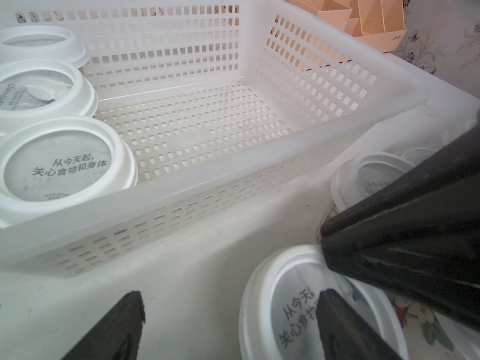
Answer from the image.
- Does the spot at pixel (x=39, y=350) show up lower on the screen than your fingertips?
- yes
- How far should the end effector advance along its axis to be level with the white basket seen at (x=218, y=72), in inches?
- ~11.5 in
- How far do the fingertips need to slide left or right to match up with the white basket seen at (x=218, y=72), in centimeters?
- left by 1.8 cm
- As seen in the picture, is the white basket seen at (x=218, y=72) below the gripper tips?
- no
